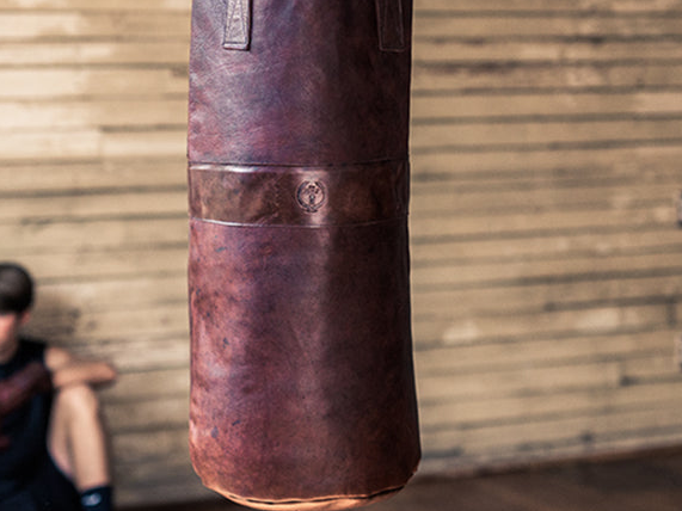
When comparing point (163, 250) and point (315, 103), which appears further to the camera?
point (163, 250)

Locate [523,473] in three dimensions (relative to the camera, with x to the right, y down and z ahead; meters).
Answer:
(0.71, 0.85, 4.99)

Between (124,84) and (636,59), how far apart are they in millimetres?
2077

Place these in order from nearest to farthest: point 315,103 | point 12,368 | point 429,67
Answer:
point 315,103 < point 12,368 < point 429,67

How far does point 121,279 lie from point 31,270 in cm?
32

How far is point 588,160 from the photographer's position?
5.03 m

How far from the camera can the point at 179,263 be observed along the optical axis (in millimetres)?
4434

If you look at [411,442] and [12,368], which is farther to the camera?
[12,368]

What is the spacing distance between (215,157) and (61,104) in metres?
2.45

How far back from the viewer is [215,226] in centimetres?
192

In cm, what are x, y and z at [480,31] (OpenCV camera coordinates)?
(53, -85, 478)

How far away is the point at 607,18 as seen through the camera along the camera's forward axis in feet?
16.4

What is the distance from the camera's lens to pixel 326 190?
1872mm

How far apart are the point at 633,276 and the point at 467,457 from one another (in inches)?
39.5

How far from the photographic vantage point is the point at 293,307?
6.14 ft

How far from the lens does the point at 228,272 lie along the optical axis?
1906 millimetres

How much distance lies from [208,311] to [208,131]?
28 cm

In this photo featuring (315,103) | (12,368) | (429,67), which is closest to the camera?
(315,103)

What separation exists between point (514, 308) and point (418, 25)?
1176 mm

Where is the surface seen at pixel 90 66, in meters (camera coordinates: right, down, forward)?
(-0.87, -0.65, 4.23)

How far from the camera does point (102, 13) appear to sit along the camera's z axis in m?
4.22

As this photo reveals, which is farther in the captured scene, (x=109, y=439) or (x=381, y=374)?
(x=109, y=439)

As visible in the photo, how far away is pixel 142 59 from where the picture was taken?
4.29m
